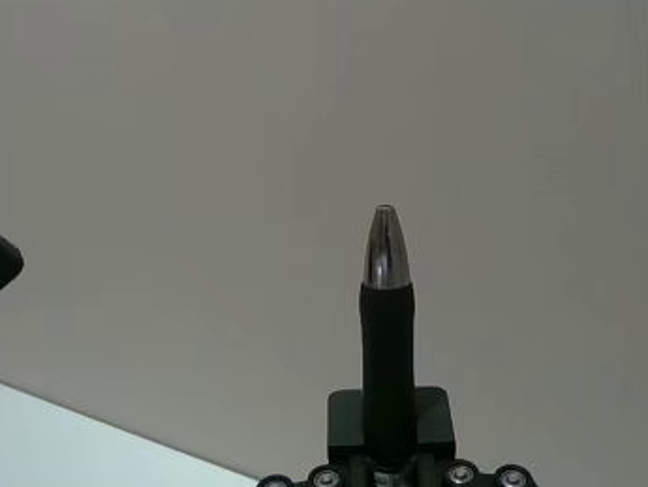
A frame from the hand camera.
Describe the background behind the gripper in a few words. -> A plain grey surface
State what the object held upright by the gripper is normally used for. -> It is normally used for writing.
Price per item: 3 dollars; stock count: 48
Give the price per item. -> 3 dollars
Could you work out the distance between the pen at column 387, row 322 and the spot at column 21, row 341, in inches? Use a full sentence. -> A straight line from the pen at column 387, row 322 to the spot at column 21, row 341 would be 22.7 inches long.
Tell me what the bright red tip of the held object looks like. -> The tip is not red; it is shiny, silver and tapered.
